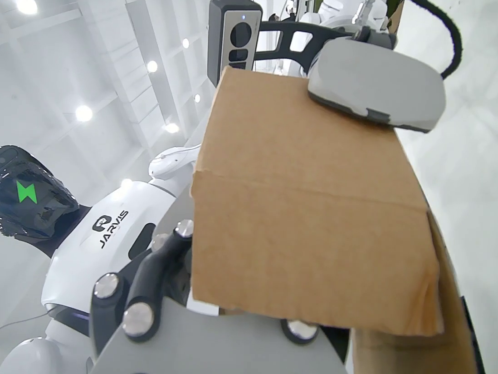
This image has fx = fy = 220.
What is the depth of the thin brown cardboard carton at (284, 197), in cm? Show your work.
True span ~ 7.5 cm
Opposite edges: (192, 184), (427, 218)
Span in pixels = sqrt((427 - 192)**2 + (218 - 184)**2) = 237 px
Depth = focal length * true span / span in pixels = 220 * 7.5 / 237 = 7.0 cm
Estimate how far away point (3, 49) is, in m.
2.82
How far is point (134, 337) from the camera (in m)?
0.05
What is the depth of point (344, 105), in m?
0.09
